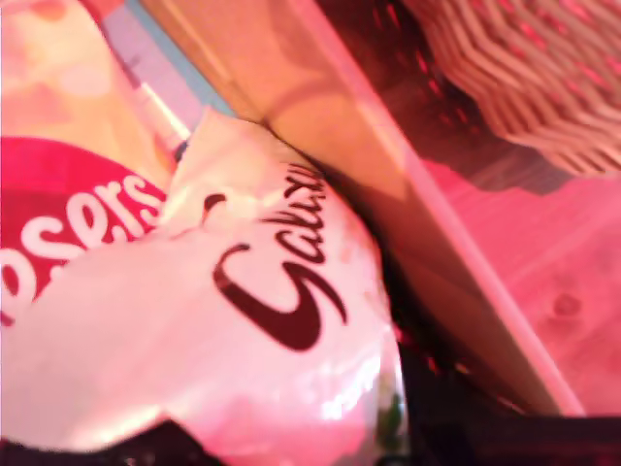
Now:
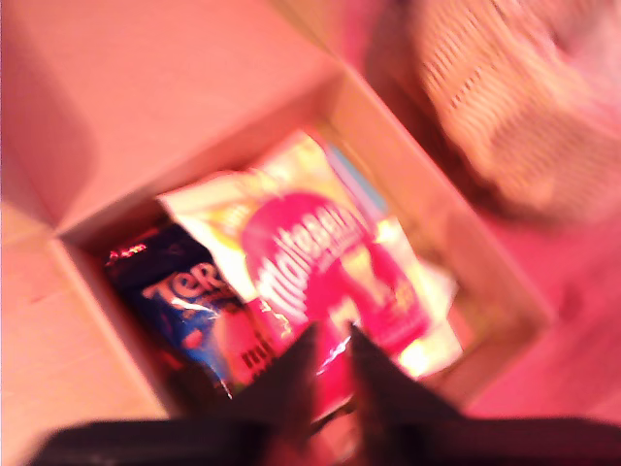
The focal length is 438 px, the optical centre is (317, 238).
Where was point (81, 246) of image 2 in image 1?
out of view
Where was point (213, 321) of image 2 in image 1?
out of view
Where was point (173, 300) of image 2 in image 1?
out of view
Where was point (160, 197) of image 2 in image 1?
out of view
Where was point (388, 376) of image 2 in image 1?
on the gripper
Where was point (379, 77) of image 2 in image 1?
out of view
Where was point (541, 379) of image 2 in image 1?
hidden
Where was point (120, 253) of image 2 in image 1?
out of view
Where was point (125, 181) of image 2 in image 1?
out of view
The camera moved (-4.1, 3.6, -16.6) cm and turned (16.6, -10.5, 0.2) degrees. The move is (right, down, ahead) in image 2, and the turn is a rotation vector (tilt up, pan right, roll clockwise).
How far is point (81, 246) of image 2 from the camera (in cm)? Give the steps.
Match in image 1: out of view, so can't triangulate
Depth ≈ 24.4 cm
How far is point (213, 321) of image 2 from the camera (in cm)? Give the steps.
Match in image 1: out of view, so can't triangulate
Depth ≈ 24.2 cm
